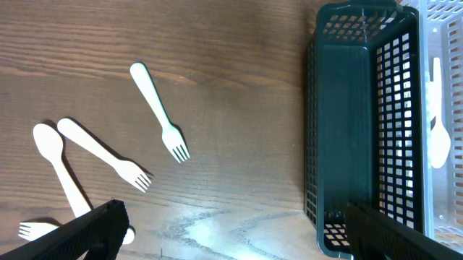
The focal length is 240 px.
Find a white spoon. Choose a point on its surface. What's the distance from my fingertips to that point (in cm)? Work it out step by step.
Where the fingertips would meet: at (231, 213), depth ≈ 9.5 cm
White spoon: at (439, 134), depth ≈ 35.3 cm
Ahead = object depth - fingertip depth = 35.3 - 9.5 = 25.8 cm
Right of the fingertips ≈ 31.4 cm
Down from the fingertips ≈ -2.7 cm
Straight-line distance = sqrt(ahead^2 + right^2 + down^2) = sqrt(25.8^2 + 31.4^2 + (-2.7)^2) = 40.7 cm
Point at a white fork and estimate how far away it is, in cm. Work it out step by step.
Pixel: (174, 141)
Opposite edges: (133, 63), (183, 160)
Apparent size = sqrt((183 - 133)^2 + (160 - 63)^2) = 109 px
Real size ≈ 16.1 cm
Depth = focal length * real size / apparent size = 240 * 16.1 / 109 = 35.4 cm
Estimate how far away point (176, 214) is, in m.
0.34
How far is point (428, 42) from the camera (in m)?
0.36
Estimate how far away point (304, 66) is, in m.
0.36
